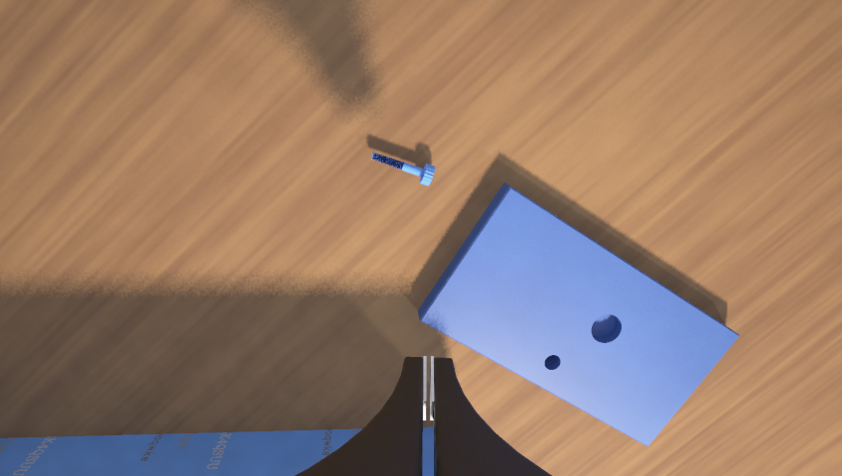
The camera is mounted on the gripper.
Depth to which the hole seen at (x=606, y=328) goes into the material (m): 0.006
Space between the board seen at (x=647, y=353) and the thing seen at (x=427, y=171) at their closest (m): 0.023
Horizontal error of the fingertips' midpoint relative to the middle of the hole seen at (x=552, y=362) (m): 0.058
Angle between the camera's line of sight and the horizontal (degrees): 73
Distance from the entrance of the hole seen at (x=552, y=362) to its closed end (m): 0.007
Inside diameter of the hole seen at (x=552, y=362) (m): 0.006
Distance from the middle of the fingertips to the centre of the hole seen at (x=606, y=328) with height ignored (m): 0.073
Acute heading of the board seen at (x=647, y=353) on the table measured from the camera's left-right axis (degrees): 33
